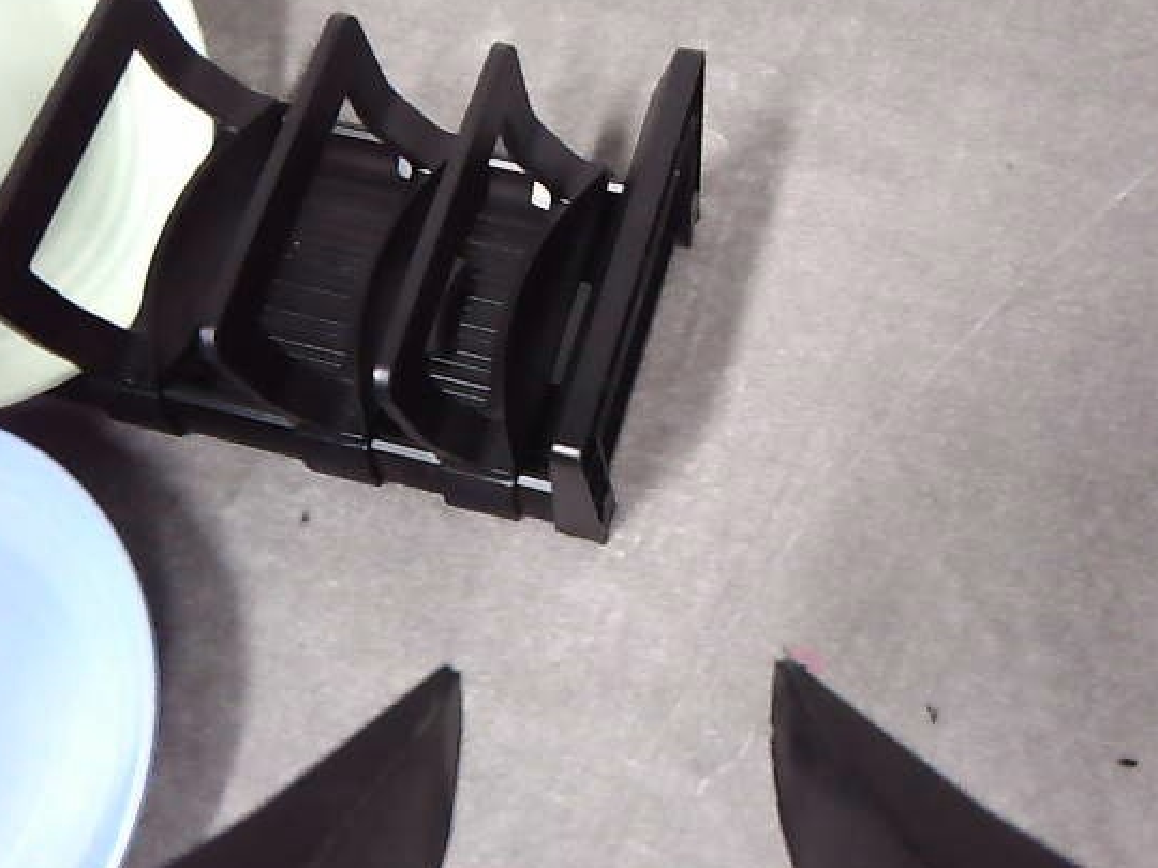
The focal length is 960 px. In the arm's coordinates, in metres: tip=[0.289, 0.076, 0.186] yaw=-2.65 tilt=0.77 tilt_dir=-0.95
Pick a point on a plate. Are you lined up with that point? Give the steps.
Plate: at (28, 629)
Where the gripper would land if lowered vertically: (678, 791)
Offset right in the picture: about -0.192 m
Offset up in the picture: about 0.044 m
Picture right, in the arm's axes = (cos(yaw), sin(yaw)) = (cos(-2.65), sin(-2.65)) = (-0.882, -0.472)
Picture up, in the arm's axes = (-sin(yaw), cos(yaw)) = (0.472, -0.882)
Move = offset right * picture right + offset up * picture up = -0.192 * (-0.882, -0.472) + 0.044 * (0.472, -0.882) = (0.190, 0.052) m
Goal = tip + move = (0.289, 0.076) + (0.190, 0.052) = (0.479, 0.128) m
Length of the move = sqrt(0.190^2 + 0.052^2) = 0.197 m
Lined up (within 0.02 m)? 0.197 >= 0.02, so no
